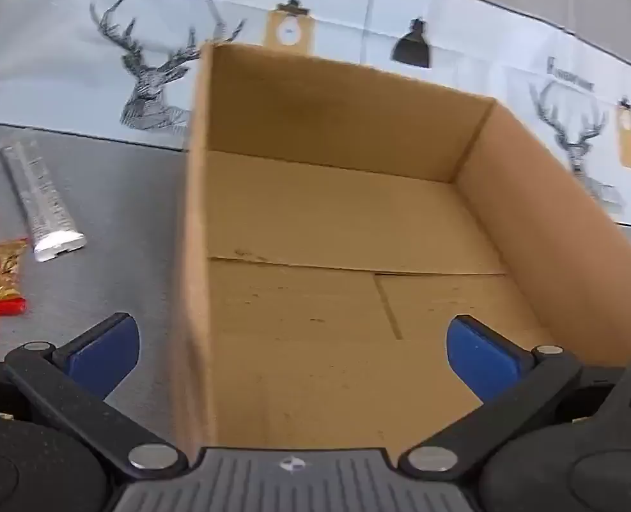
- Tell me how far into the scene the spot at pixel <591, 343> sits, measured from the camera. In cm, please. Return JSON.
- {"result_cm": 30.6}
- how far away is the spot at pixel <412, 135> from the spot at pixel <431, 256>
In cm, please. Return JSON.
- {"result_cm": 12.2}
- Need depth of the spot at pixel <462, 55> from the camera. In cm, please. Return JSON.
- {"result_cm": 58.9}
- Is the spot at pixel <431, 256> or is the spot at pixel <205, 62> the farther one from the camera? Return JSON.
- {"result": "spot at pixel <431, 256>"}
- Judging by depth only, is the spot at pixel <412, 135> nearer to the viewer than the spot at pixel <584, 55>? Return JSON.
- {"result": true}
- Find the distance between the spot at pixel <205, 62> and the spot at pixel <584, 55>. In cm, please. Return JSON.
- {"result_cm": 64.9}
